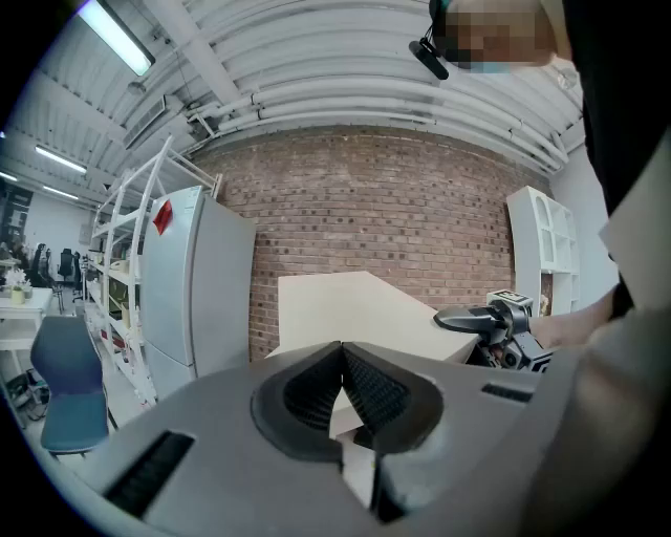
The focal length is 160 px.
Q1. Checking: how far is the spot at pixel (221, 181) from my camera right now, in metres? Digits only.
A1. 1.252

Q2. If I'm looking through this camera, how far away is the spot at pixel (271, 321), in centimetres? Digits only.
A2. 110.5

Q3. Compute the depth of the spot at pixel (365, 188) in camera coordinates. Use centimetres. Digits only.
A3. 111.0

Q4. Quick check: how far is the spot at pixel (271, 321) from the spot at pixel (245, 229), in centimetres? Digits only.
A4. 69.1

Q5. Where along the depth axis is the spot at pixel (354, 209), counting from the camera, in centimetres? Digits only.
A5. 110.6

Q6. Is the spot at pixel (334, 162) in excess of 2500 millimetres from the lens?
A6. nope

